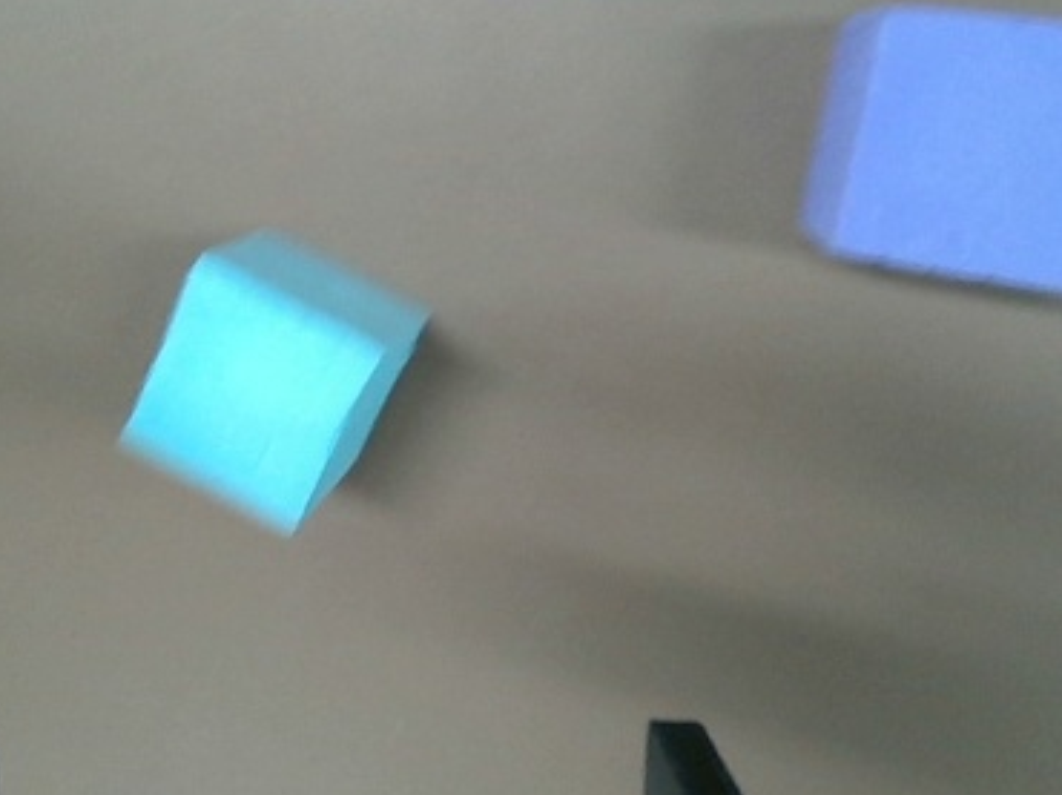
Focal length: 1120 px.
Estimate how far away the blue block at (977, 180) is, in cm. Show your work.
True size ≈ 6.0 cm
Edges: (961, 280), (1005, 16)
Size in the image = sqrt((1005 - 961)^2 + (280 - 16)^2) = 268 px
Depth = focal length * true size / size in the image = 1120 * 6.0 / 268 = 25.1 cm
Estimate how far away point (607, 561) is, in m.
0.365
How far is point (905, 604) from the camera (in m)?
0.345
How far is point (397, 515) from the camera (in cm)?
37.9
